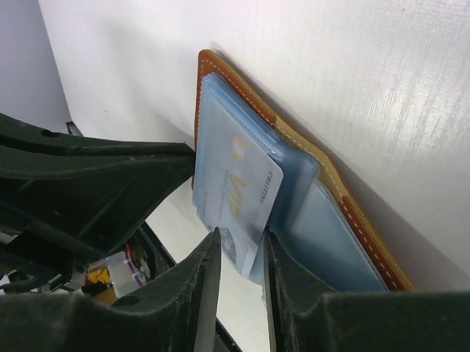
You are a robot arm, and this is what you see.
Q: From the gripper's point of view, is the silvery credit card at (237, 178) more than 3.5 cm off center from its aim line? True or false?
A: False.
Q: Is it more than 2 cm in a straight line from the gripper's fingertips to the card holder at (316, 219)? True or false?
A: True.
